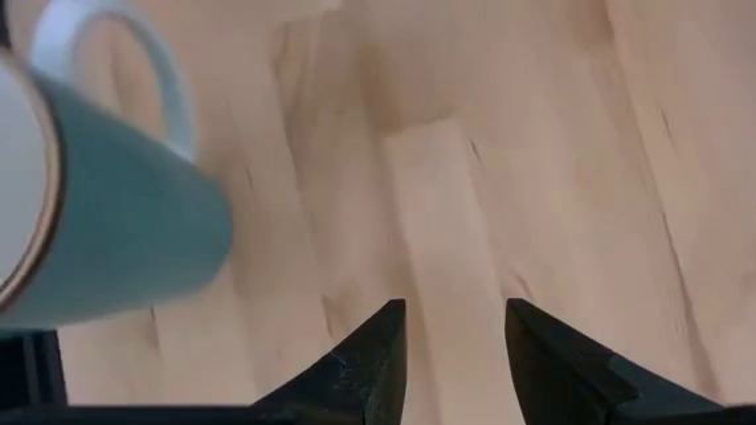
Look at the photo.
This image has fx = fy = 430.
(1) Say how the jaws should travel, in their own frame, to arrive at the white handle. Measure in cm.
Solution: left by 13.1 / up by 6.5 / forward by 5.4
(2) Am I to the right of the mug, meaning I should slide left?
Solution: yes
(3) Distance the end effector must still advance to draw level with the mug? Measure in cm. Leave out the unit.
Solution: 3.7
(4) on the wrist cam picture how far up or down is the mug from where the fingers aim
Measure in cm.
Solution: up by 1.2
